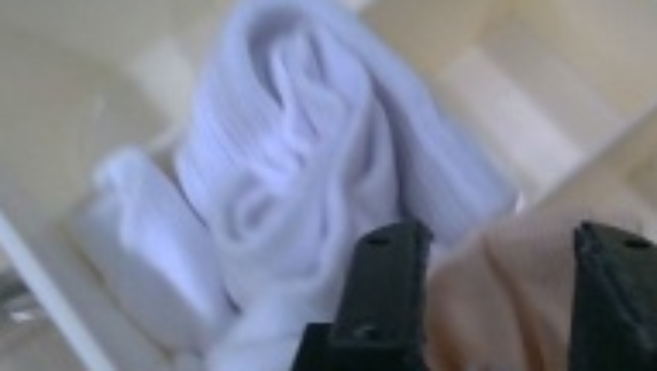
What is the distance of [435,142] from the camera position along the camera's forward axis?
128 millimetres

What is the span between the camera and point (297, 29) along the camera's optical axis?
13.6 centimetres

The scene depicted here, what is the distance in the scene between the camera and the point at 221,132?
0.14 m

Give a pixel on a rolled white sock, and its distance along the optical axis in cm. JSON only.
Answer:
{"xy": [311, 166], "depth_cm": 12.1}

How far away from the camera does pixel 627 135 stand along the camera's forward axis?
6.07 inches

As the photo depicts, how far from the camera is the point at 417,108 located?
130 millimetres

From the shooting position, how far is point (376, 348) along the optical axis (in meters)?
0.07

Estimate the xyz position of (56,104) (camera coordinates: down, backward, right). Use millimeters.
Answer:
(-20, -199, -67)

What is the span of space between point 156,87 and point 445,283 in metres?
0.12

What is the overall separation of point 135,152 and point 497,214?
0.07 metres

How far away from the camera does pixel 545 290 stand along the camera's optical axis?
101mm

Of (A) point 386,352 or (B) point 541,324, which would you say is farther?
(B) point 541,324

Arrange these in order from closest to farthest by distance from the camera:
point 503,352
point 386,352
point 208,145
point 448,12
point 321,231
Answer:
1. point 386,352
2. point 503,352
3. point 321,231
4. point 208,145
5. point 448,12

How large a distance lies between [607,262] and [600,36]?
11.5 centimetres

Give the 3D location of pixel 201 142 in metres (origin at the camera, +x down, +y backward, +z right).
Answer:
(-0.008, -0.141, -0.022)

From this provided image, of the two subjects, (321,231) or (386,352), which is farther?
(321,231)

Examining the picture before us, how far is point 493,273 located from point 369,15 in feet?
0.27

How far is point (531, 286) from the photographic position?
3.99 inches
